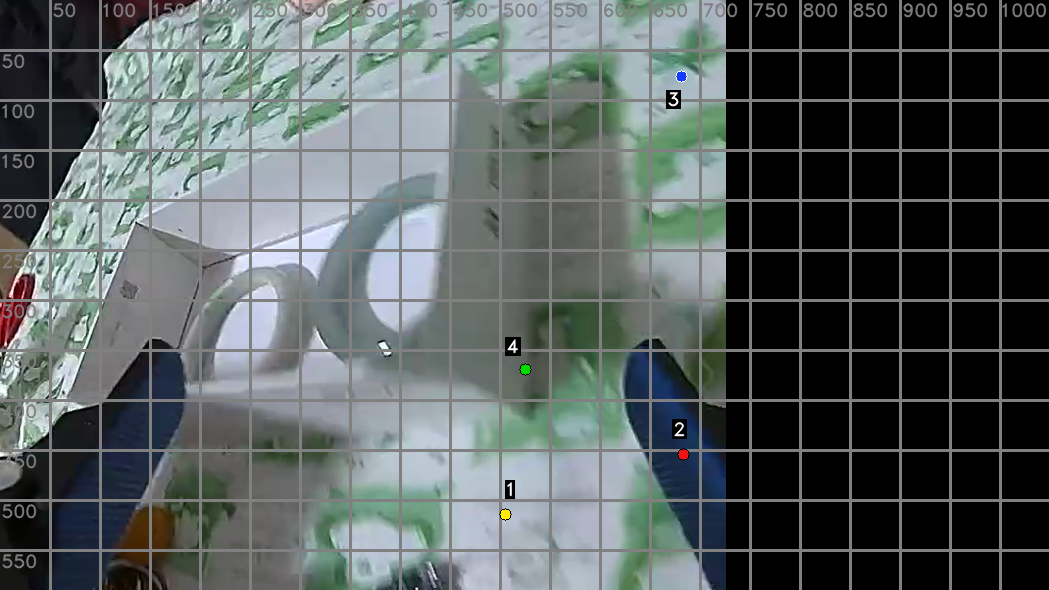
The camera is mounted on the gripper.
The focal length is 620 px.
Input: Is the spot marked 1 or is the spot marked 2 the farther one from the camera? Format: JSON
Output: {"result": "spot marked 1"}
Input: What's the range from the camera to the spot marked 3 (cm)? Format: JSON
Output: {"result_cm": 16.4}
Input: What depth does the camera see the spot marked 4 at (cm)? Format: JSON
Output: {"result_cm": 16.0}
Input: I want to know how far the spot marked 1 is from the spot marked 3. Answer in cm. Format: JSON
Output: {"result_cm": 13.7}
